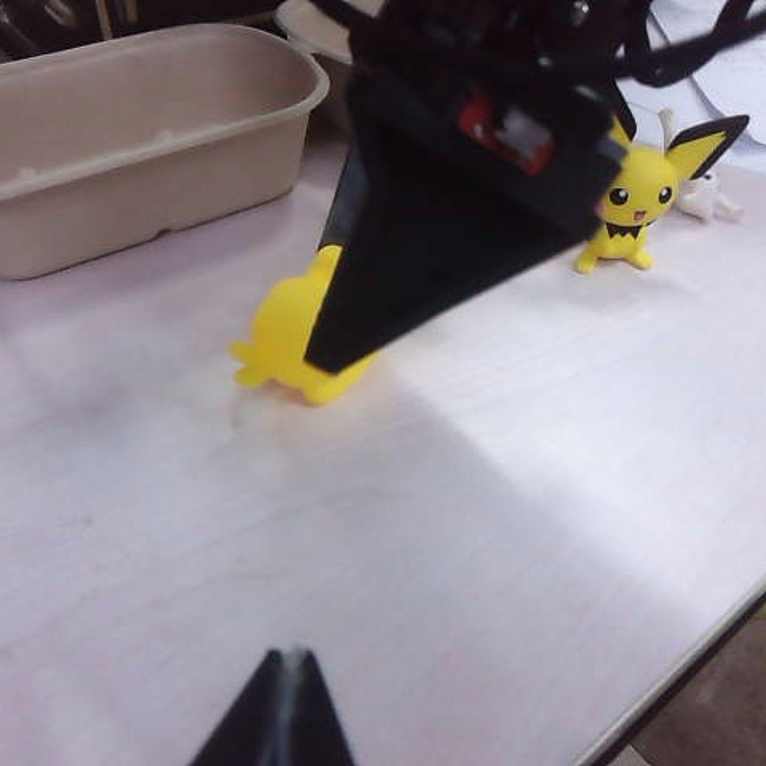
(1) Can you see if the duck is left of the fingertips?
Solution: yep
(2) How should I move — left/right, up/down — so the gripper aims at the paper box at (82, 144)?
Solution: 129 millimetres left, 11 millimetres up
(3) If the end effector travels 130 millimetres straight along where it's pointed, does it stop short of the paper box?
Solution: yep
